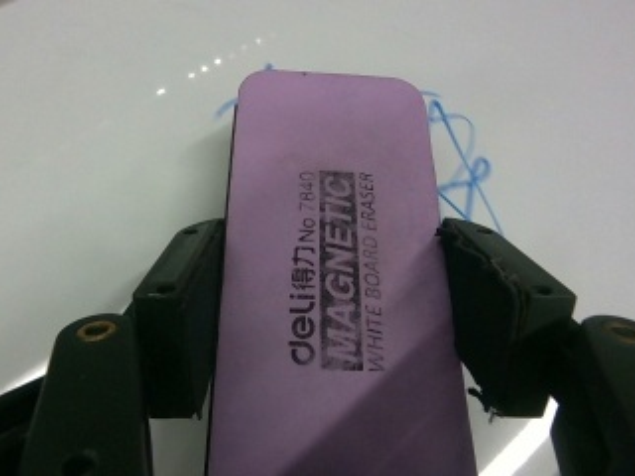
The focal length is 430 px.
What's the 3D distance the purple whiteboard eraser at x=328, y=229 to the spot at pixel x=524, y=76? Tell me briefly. roughly 122 millimetres
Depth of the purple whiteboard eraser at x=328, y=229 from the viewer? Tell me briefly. Somewhere near 89 millimetres.
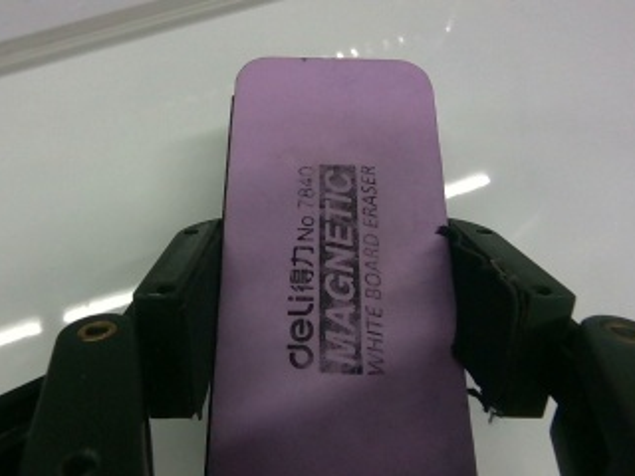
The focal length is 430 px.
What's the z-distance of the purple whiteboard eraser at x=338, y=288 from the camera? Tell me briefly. Around 84 millimetres.
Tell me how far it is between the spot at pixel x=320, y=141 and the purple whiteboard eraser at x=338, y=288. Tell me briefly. 33 millimetres
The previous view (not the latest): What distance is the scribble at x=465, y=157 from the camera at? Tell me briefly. Estimated at 147 millimetres.
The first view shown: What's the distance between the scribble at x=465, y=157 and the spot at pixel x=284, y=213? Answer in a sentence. It's about 84 millimetres.
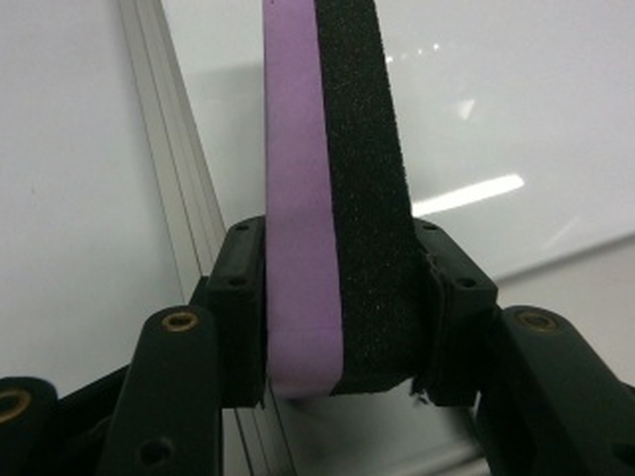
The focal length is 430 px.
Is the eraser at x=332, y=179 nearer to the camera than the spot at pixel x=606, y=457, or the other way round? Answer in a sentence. The closer one is the spot at pixel x=606, y=457.
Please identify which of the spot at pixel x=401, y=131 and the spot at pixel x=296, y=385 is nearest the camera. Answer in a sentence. The closer one is the spot at pixel x=296, y=385.
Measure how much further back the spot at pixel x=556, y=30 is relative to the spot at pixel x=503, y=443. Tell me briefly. 109 millimetres behind.
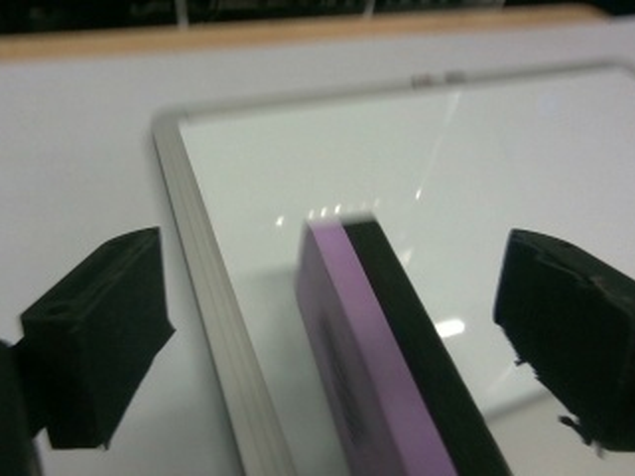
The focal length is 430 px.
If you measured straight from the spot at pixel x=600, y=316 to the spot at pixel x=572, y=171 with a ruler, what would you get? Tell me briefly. About 265 millimetres.
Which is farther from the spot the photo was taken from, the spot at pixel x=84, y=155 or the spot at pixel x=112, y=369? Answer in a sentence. The spot at pixel x=84, y=155 lies farther out.
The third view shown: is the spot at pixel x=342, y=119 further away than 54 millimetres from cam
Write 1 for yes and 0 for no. 1
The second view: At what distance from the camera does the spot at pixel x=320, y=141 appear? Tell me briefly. Maybe 94 millimetres.
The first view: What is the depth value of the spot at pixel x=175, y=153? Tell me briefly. 137 millimetres from the camera.
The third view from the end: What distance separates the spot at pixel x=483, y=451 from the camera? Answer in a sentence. I'd say 121 millimetres.
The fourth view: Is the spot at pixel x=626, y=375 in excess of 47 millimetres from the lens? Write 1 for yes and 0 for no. 1
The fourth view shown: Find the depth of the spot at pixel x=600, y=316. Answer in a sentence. The depth is 74 millimetres.
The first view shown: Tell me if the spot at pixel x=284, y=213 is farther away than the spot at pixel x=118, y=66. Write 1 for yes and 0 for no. 0
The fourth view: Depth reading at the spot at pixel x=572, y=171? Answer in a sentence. Its depth is about 301 millimetres.
